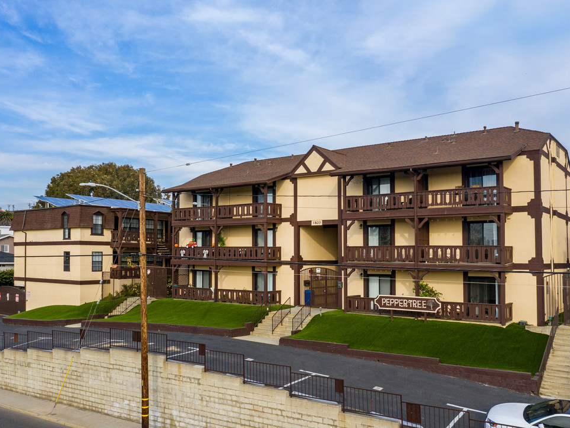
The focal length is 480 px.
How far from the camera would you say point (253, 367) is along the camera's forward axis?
21.4m

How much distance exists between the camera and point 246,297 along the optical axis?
3545 cm

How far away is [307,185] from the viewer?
35033 mm

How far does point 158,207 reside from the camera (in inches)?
2154

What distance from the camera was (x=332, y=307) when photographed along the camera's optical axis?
34179 mm

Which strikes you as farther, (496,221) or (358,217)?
(358,217)

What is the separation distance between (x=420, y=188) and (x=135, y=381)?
19.0m

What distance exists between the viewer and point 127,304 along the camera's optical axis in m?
40.4

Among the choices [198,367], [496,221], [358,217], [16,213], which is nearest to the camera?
[198,367]

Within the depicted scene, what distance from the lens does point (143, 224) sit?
19941mm

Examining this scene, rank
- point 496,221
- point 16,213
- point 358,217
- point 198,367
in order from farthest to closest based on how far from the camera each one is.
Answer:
1. point 16,213
2. point 358,217
3. point 496,221
4. point 198,367

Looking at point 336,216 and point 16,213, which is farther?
point 16,213

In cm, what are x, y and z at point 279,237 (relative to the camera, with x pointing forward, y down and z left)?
(3624, 175, 37)

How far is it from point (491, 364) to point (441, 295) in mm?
7672

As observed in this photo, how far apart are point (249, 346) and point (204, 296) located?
12.1m

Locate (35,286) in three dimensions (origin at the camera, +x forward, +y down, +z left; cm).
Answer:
(4611, 683, 2345)

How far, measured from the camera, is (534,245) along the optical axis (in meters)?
25.7

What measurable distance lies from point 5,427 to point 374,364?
54.0 feet

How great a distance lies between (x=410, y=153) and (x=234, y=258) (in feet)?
49.2

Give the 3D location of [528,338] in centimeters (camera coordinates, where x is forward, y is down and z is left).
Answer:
(2288, 594, -1165)

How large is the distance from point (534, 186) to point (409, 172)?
6810mm

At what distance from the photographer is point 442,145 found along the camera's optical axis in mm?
31093

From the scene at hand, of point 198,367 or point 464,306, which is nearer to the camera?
point 198,367
